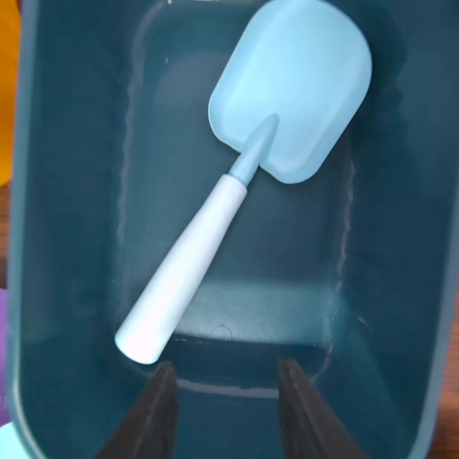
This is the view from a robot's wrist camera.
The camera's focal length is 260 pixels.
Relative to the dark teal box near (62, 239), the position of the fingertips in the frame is lower.
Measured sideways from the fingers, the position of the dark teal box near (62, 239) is 7.7 centimetres left.
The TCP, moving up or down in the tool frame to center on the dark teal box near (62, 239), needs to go 2.8 centimetres up.
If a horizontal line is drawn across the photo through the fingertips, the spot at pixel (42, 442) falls below it.
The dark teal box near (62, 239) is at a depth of 12.5 centimetres.
